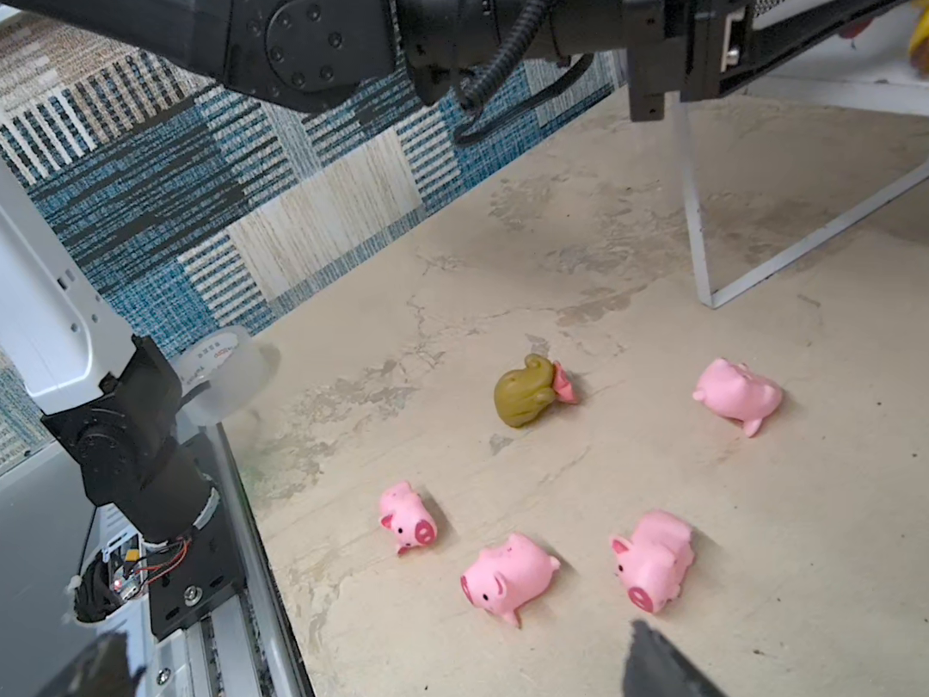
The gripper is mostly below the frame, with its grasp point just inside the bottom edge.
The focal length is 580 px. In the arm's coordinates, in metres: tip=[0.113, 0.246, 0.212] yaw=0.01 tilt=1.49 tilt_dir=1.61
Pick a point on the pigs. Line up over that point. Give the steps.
Pigs: pixel (508, 577)
Spot straight below the gripper: below the picture
Offset right in the picture ≈ 0.001 m
Offset up in the picture ≈ 0.139 m
Picture right, in the arm's axes = (cos(yaw), sin(yaw)) = (cos(0.01), sin(0.01)) = (1.000, 0.010)
Picture up, in the arm's axes = (-sin(yaw), cos(yaw)) = (-0.010, 1.000)
Move = offset right × picture right + offset up × picture up = 0.001 × (1.000, 0.010) + 0.139 × (-0.010, 1.000) = (0.000, 0.139) m
Goal = tip + move = (0.113, 0.246) + (0.000, 0.139) = (0.113, 0.385) m
Length of the move = √(0.000² + 0.139²) = 0.139 m
Lined up to begin with (within 0.02 m)? 0.139 ≥ 0.02, so no
